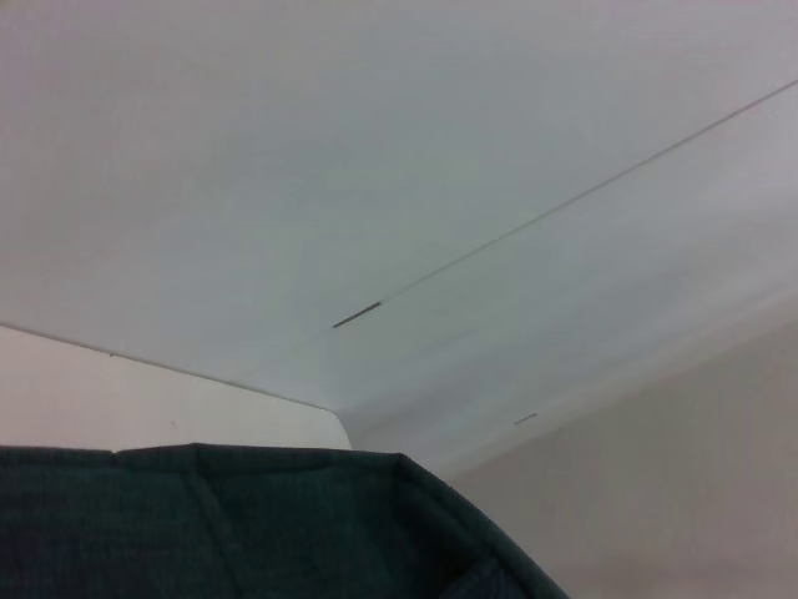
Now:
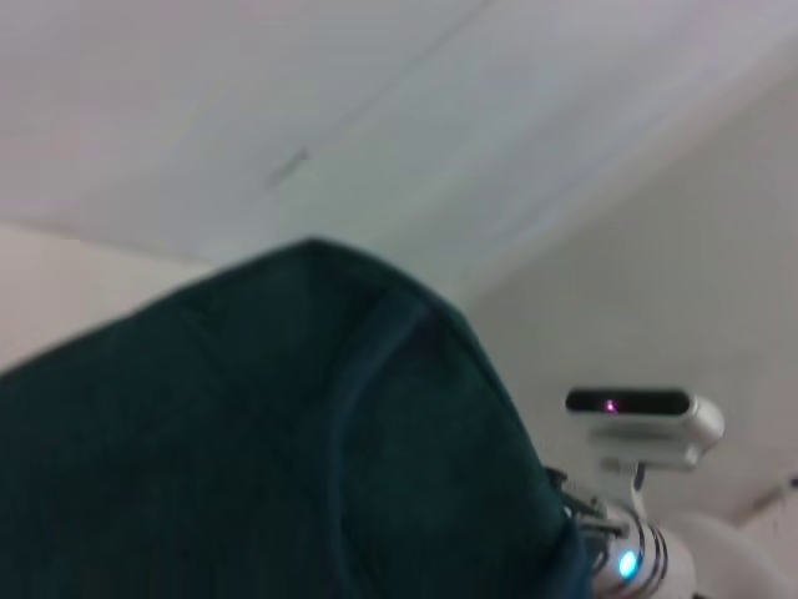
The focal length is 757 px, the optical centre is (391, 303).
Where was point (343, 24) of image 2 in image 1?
[439, 205]
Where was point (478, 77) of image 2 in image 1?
[567, 259]
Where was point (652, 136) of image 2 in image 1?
[739, 321]
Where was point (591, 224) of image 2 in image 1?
[661, 390]
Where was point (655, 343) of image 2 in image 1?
[710, 532]
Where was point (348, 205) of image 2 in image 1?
[411, 354]
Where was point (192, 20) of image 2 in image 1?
[288, 191]
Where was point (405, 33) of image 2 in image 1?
[501, 217]
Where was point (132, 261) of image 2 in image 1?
[181, 388]
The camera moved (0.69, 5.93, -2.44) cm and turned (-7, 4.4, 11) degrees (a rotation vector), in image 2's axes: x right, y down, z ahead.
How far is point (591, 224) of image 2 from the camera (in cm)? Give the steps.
Match in image 1: (661, 390)
Lens distortion: small
Corrected for the turn = (661, 390) rotated by (7, -4.4, -11) degrees = (599, 251)
Parallax in y = 251 - 224 = 27 px
Pixels from centre = 251 - 303 = -52 px
Depth = (focal length * move down - pixels from centre * move ahead) / parallax = (757 * 5.93 - (-52) * (-2.44)) / 27 = (4489.01 - 126.88) / 27 = 4362.13 / 27 = 161.6 cm
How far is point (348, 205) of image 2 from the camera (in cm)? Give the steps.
Match in image 1: (411, 354)
Lens distortion: small
Corrected for the turn = (411, 354) rotated by (7, -4.4, -11) degrees = (354, 263)
Parallax in y = 263 - 205 = 58 px
Pixels from centre = 263 - 303 = -40 px
Depth = (focal length * move down - pixels from centre * move ahead) / parallax = (757 * 5.93 - (-40) * (-2.44)) / 58 = (4489.01 - 97.6) / 58 = 4391.41 / 58 = 75.7 cm
